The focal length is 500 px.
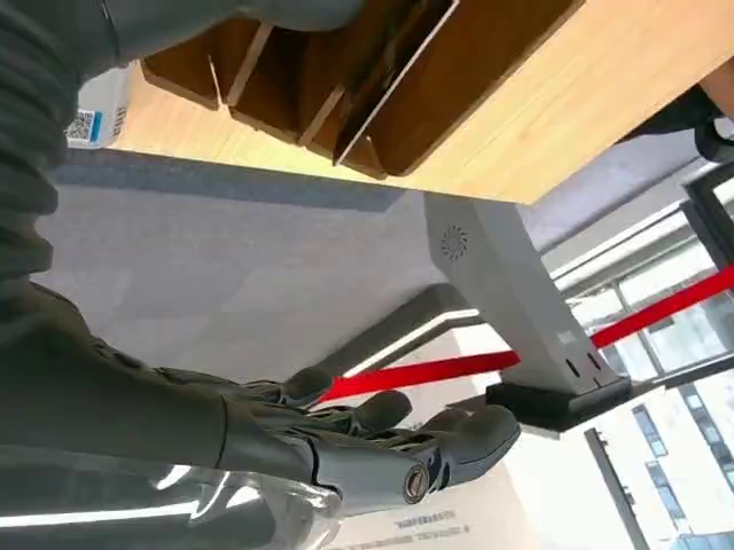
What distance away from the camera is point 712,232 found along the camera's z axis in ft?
8.24

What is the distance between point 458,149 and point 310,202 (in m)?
1.58

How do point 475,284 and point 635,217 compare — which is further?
point 635,217

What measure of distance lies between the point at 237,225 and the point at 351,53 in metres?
1.90

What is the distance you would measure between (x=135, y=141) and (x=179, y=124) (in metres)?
0.03

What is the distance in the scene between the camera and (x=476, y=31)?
14.1 centimetres

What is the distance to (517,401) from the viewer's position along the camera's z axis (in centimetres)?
109.1

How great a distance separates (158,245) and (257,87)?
1.95m

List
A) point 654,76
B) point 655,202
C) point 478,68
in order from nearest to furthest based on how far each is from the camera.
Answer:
point 478,68 → point 654,76 → point 655,202

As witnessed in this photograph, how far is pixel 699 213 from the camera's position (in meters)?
2.56

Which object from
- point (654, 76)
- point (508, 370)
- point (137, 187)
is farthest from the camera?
point (137, 187)

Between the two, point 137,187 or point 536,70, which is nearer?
point 536,70

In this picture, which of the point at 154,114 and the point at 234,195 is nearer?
the point at 154,114

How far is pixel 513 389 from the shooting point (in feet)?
3.69

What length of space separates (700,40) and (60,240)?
6.288 feet

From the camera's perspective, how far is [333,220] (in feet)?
7.02

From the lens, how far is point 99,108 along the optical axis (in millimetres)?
244

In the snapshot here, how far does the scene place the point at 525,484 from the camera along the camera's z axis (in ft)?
8.13

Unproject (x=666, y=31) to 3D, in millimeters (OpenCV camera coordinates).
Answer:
(223, -181, 359)

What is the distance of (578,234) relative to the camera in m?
2.81

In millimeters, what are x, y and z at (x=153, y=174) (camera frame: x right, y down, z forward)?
(-678, -319, 1602)

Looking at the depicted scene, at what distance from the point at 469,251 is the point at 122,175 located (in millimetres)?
1101

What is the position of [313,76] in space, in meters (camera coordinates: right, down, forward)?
(-0.017, -0.063, 0.159)
